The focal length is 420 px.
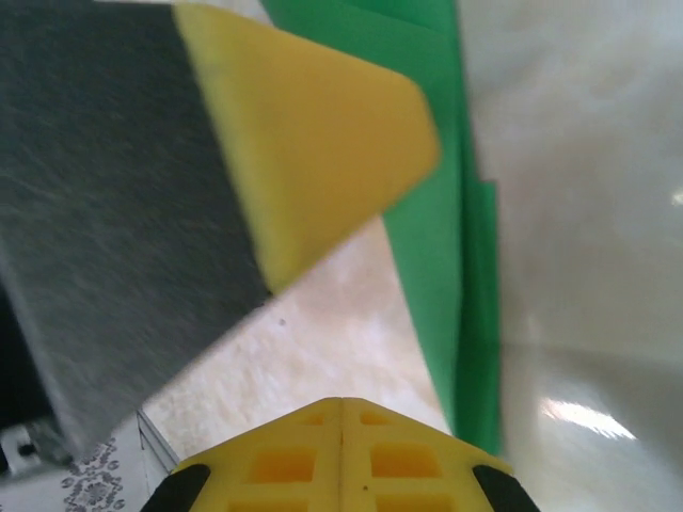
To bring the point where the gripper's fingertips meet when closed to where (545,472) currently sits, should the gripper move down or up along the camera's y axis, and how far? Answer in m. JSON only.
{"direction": "down", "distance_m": 0.018}

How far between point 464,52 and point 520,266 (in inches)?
2.25

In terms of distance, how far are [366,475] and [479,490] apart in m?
0.016

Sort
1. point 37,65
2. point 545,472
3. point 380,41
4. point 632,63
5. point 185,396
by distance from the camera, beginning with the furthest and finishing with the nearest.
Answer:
point 185,396 → point 380,41 → point 545,472 → point 632,63 → point 37,65

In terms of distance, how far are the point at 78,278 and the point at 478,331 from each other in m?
0.098

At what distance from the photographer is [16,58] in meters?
0.041

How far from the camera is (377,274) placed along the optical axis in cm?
14.6

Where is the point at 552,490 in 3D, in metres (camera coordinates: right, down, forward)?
(0.052, 0.057, 0.103)

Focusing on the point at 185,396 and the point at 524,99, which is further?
the point at 185,396

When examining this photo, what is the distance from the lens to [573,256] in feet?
0.305

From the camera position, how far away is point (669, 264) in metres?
0.079

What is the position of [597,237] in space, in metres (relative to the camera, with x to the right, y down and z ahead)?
(0.054, -0.005, 0.089)

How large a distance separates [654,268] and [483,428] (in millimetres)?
61

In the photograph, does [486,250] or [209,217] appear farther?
[486,250]

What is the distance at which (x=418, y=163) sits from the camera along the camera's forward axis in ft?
0.216

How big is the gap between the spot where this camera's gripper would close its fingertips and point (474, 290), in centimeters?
4.9

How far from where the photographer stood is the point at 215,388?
0.301m

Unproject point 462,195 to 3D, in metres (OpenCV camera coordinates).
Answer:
(0.033, -0.018, 0.114)

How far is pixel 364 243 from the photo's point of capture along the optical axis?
5.89 inches

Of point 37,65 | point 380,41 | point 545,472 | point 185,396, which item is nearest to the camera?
point 37,65

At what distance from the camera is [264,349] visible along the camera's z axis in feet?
0.744

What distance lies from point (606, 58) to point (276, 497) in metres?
0.100

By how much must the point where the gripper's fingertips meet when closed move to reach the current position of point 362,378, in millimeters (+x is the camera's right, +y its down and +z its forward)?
(7, 9, 67)

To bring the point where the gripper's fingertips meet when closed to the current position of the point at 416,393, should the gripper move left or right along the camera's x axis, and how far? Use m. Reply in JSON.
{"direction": "right", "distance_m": 0.024}

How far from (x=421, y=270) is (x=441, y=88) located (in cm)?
5.2

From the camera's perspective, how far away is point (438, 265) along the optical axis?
0.124 meters

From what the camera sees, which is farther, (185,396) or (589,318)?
(185,396)
